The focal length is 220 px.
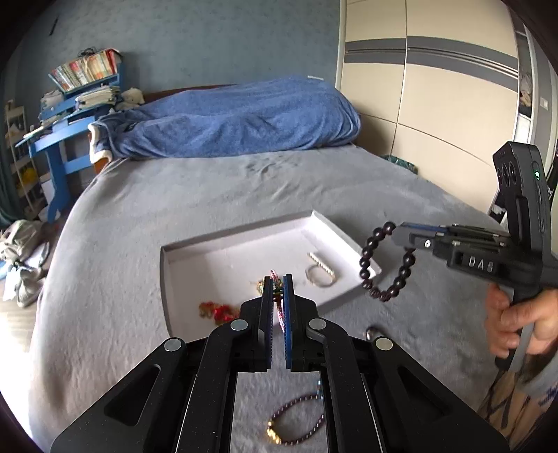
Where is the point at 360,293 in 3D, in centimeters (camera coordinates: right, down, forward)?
(11.8, 9.2, 28.8)

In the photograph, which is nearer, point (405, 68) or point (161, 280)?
point (161, 280)

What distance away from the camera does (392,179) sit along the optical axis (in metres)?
0.723

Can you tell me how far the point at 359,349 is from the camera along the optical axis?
71 mm

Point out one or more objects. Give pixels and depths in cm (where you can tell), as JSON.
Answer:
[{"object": "white tray", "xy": [243, 254], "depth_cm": 35.7}, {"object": "dark bead bracelet", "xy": [387, 268]}, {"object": "blue blanket", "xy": [237, 118], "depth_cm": 90.6}]

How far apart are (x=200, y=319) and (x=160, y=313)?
2.40 inches

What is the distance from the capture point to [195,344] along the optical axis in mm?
73

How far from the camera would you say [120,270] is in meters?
0.294

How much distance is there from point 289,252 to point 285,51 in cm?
189.5

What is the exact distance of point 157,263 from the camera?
32.4 cm

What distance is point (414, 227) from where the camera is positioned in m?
0.172

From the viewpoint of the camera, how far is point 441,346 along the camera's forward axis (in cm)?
20.3

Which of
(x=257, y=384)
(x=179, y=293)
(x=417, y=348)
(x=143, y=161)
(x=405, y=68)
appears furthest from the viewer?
(x=405, y=68)

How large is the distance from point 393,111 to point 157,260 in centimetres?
175.4

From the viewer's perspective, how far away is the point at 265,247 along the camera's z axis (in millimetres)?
375

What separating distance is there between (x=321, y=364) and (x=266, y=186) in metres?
0.560

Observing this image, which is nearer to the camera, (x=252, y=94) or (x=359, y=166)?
(x=359, y=166)

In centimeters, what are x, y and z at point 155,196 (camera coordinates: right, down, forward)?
(-34.6, -9.5, 52.5)
